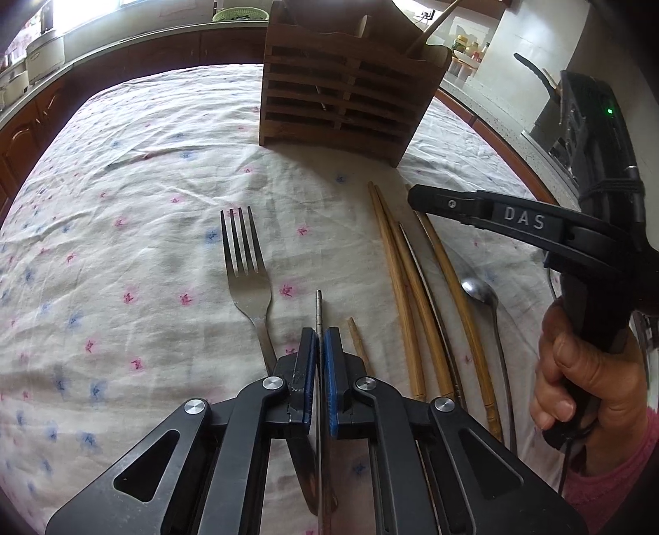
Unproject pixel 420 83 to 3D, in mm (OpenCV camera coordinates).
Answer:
(87, -157, 159)

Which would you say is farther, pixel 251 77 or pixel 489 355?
pixel 251 77

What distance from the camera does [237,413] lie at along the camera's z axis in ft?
0.206

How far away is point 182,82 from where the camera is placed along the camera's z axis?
0.279 metres

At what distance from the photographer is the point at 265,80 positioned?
6.31 inches

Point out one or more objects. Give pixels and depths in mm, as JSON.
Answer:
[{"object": "thin metal chopstick", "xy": [318, 307], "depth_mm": 140}, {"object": "fork", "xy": [247, 264], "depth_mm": 145}, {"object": "wooden holder", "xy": [342, 82], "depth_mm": 164}, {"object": "cloth-covered table", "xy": [124, 173], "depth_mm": 163}, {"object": "spoon", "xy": [480, 290], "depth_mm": 170}]

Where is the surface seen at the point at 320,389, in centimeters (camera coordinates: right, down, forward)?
(0.2, 5.8, 11.4)

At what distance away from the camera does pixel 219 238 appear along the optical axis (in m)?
0.150

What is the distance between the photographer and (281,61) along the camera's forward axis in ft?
0.476

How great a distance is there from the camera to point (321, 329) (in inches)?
5.23

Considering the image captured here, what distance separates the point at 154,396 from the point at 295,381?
0.257 ft

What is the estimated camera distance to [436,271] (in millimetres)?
173

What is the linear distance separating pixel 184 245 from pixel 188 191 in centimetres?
5.0

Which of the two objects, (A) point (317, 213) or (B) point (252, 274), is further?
(A) point (317, 213)

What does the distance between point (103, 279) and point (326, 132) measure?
21.4cm

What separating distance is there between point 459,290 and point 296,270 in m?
0.118

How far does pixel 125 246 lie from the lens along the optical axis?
5.17 inches

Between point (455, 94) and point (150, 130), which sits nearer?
point (150, 130)
